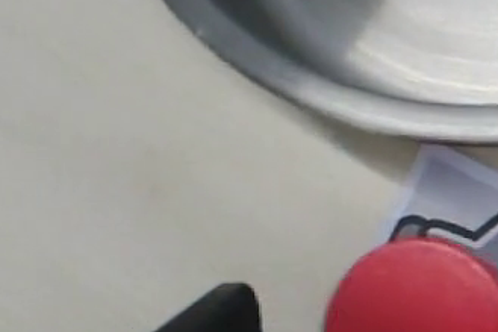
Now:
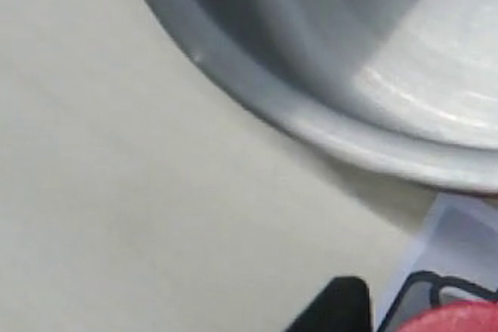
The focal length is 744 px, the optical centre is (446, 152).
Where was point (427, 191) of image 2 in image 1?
[412, 143]
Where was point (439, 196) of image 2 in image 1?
[422, 147]
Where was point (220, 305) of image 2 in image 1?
[232, 256]
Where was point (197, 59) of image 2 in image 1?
[200, 34]
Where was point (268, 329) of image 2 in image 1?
[277, 275]
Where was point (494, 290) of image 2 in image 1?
[473, 230]
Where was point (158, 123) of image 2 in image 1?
[166, 97]
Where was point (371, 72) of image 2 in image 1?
[357, 41]
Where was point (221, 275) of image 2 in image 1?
[232, 230]
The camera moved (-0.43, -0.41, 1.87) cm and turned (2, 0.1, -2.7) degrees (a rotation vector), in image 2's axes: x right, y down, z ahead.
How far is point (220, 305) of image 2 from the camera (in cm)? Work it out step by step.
Match in image 1: (232, 256)
Lens distortion: small
With the camera's turn undone = (232, 256) rotated by (-2, -0.1, 2.7) degrees = (224, 272)
Disparity in y = 272 − 305 = -33 px
Pixels from centre = 272 − 152 = 120 px
Depth = (focal length × move down − pixels from centre × move ahead) / disparity = (744 × (-0.41) − 120 × 1.87) / (-33) = (-305.04 − 224.4) / (-33) = -529.44 / (-33) = 16.0 cm
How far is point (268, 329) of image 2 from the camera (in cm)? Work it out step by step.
Match in image 1: (277, 275)
Lens distortion: small
With the camera's turn undone = (277, 275) rotated by (-2, -0.1, 2.7) degrees = (268, 294)
Disparity in y = 294 − 329 = -35 px
Pixels from centre = 294 − 152 = 142 px
Depth = (focal length × move down − pixels from centre × move ahead) / disparity = (744 × (-0.41) − 142 × 1.87) / (-35) = (-305.04 − 265.54) / (-35) = -570.58 / (-35) = 16.3 cm
